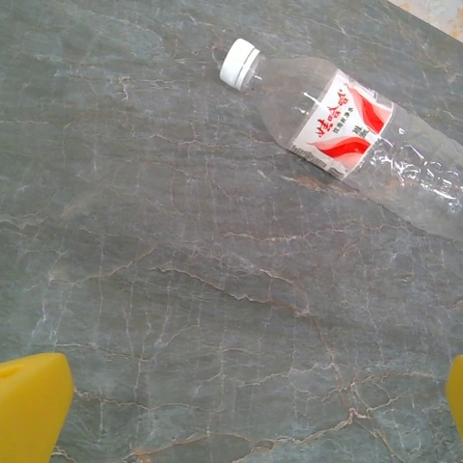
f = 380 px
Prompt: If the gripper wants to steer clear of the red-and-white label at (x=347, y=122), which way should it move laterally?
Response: left

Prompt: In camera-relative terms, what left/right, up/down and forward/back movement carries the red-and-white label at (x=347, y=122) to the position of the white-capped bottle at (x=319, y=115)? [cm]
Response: left 1.8, then up 0.5, then forward 0.1

